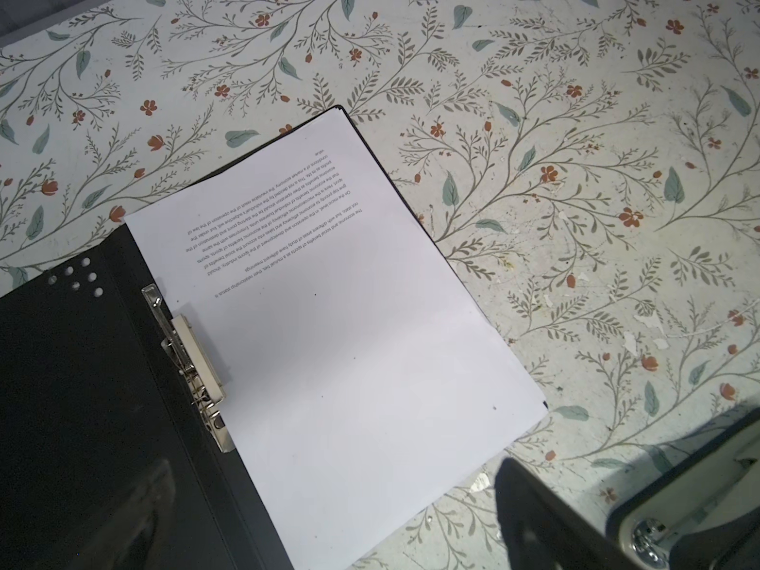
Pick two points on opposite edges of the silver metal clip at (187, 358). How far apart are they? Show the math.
Actual size: about 12.9 cm
Edge pixels: (148, 285), (232, 439)
Apparent size = sqrt((232 - 148)^2 + (439 - 285)^2) = 175 px
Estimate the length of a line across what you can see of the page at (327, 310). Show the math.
Actual size: about 30.4 cm
Edge pixels: (247, 158), (429, 502)
Apparent size = sqrt((429 - 247)^2 + (502 - 158)^2) = 389 px
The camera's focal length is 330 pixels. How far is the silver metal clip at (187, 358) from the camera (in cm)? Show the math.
Distance from the camera = focal length * actual size / apparent size = 330 * 12.9 / 175 = 24.3 cm
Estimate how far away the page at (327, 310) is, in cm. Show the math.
Distance from the camera = focal length * actual size / apparent size = 330 * 30.4 / 389 = 25.8 cm
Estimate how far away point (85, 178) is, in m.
0.310
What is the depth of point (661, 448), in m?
0.243
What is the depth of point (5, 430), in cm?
25.9
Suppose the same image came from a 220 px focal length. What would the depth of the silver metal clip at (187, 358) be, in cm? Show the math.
Distance from the camera = focal length * actual size / apparent size = 220 * 12.9 / 175 = 16.2 cm
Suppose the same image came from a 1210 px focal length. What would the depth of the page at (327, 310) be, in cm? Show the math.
Distance from the camera = focal length * actual size / apparent size = 1210 * 30.4 / 389 = 94.6 cm
